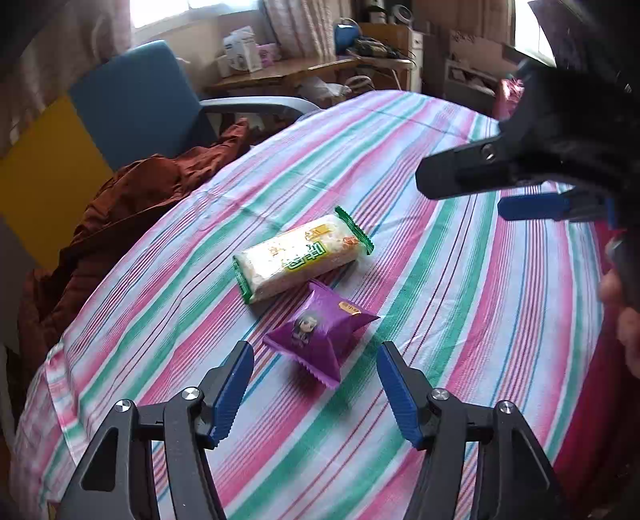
1. In this image, which is closer: the striped cloth @ (440, 280) or the purple snack packet @ (320, 333)? Return JSON.
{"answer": "purple snack packet"}
2. distance camera the rust-brown garment @ (132, 200)
In m, please. Round it. Return JSON.
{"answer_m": 0.31}
3. From the camera, how far is the point at (457, 227) (m)? Round it. Return JSON.
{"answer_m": 0.21}
